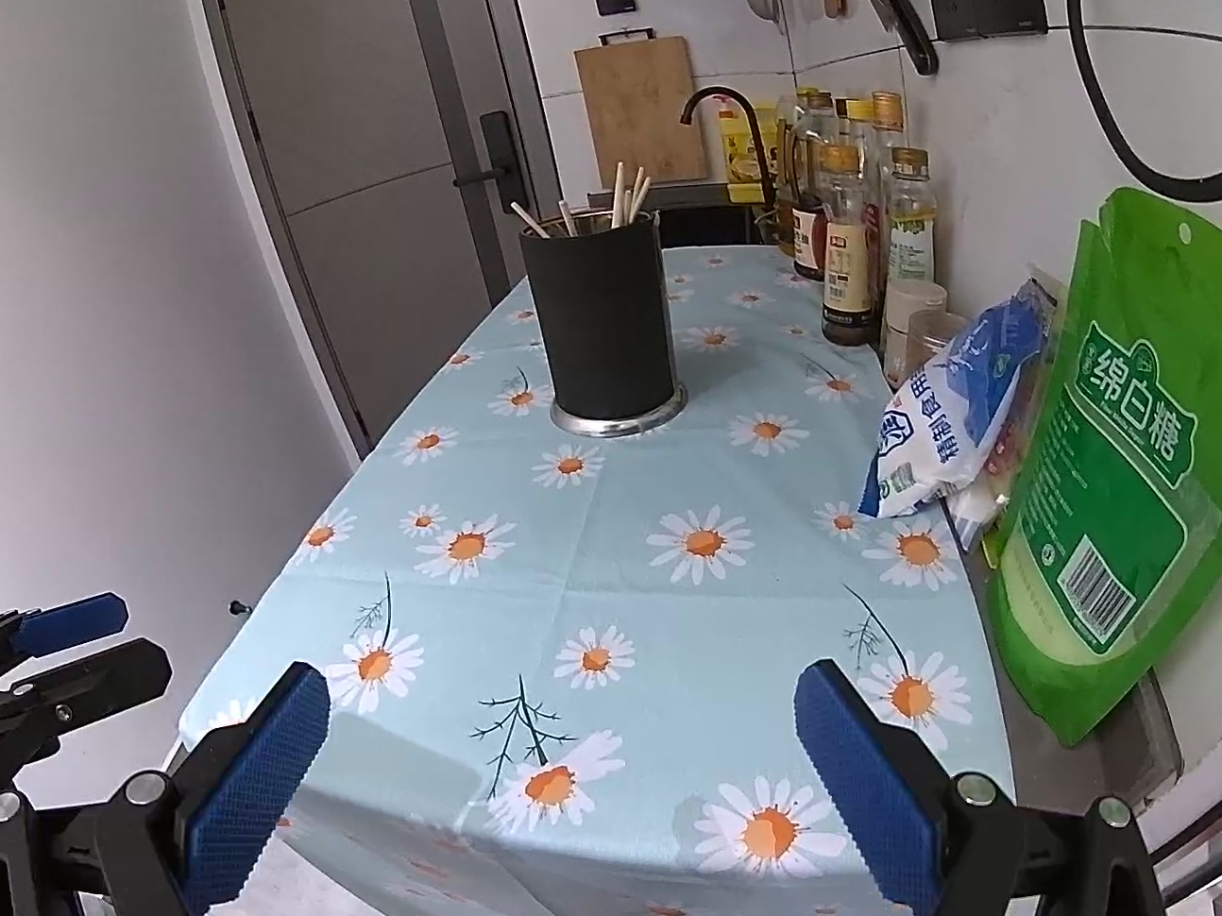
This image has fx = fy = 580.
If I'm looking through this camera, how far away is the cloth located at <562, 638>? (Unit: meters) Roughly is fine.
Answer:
0.31 meters
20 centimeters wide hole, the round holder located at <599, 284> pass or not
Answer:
Yes
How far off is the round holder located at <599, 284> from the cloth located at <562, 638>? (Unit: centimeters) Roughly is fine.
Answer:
24 centimeters
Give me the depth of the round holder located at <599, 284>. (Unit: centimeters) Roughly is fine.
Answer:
39 centimeters
